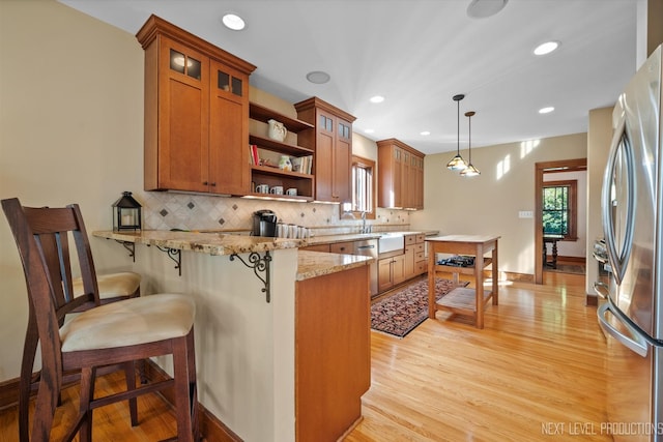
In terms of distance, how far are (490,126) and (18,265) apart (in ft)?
17.9

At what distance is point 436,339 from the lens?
2549 millimetres

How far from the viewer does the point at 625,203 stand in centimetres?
111

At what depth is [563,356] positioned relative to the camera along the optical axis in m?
2.20

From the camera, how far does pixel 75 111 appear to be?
1.89 m

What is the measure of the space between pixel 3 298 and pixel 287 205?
2366mm

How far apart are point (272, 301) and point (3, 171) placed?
1966mm

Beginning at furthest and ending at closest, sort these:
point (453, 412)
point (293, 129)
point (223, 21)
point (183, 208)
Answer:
point (293, 129)
point (183, 208)
point (223, 21)
point (453, 412)

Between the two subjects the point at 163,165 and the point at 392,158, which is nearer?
the point at 163,165

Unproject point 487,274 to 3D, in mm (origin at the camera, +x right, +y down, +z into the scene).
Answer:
(3135, 1083, 5406)

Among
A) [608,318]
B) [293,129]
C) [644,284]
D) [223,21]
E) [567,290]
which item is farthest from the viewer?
[567,290]

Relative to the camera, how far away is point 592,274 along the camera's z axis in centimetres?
352

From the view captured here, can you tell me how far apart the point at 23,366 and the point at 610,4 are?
3940 mm

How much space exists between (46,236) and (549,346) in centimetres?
349

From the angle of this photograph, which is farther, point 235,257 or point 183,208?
point 183,208

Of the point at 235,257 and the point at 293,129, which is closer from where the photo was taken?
the point at 235,257

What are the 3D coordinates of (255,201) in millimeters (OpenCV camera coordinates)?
(-852, -220, 3008)

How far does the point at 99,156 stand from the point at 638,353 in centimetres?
315

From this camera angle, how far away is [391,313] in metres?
3.19

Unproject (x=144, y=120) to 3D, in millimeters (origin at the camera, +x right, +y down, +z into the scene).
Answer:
(-1516, -815, 2180)

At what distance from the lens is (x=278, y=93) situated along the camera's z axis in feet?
10.2

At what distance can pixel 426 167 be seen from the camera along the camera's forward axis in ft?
20.1

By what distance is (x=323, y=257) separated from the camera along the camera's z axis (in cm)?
147
